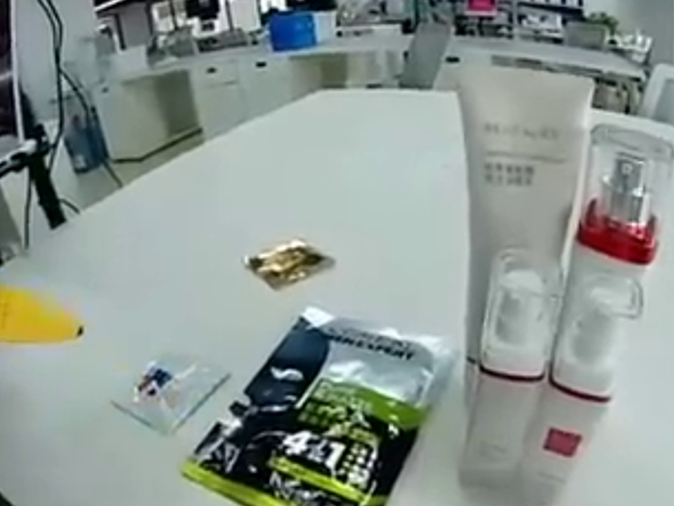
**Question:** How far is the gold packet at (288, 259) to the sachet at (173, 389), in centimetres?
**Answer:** Estimated: 17.4 cm.

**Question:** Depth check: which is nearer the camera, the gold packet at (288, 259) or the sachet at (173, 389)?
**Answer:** Going with the sachet.

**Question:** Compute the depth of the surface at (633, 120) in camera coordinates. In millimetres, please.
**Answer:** It's about 861 mm away.

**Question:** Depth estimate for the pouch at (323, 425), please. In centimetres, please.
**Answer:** Depth: 24.9 cm.

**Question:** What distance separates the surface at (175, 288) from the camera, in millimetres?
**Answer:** Depth: 405 mm.

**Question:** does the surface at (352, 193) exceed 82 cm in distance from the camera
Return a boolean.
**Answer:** False

